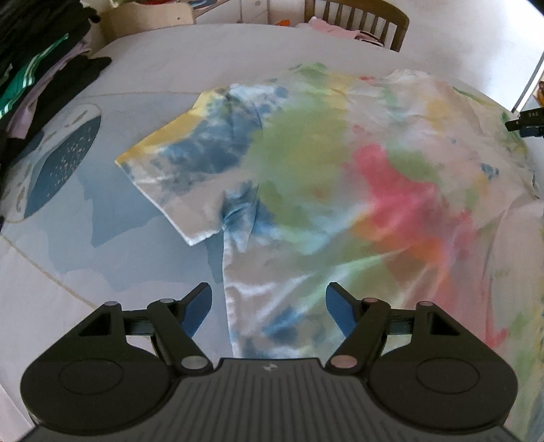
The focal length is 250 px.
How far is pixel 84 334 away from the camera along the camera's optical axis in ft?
0.204

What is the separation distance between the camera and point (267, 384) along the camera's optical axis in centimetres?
5.0

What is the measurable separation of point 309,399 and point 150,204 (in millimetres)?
228

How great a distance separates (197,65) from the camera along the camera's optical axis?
1.137 feet

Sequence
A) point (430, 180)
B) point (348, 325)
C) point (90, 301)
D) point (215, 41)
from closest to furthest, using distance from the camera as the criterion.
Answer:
1. point (348, 325)
2. point (90, 301)
3. point (430, 180)
4. point (215, 41)

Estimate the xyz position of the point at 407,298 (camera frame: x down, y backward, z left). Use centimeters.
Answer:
(5.9, -18.1, -11.4)

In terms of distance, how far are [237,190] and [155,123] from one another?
0.159 m

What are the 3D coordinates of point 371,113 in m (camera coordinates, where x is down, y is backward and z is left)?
(-0.143, -0.281, -0.129)

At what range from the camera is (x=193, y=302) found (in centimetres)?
10.9

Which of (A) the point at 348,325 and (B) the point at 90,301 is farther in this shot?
(B) the point at 90,301

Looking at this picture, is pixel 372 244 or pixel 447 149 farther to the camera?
pixel 447 149

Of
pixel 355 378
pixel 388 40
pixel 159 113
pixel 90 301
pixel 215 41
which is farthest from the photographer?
pixel 388 40

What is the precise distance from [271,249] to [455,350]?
16.2 centimetres

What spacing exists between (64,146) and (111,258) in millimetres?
239

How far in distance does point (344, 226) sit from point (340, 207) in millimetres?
20

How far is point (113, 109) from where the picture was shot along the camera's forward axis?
0.307 metres

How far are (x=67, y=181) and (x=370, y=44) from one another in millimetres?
581

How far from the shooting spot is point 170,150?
0.258 m

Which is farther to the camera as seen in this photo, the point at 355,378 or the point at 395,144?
the point at 395,144

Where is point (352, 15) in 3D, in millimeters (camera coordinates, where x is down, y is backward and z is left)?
(-865, -731, -343)

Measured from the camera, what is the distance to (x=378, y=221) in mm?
213

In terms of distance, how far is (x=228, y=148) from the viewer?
0.255 m

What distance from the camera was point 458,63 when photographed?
71.6 centimetres
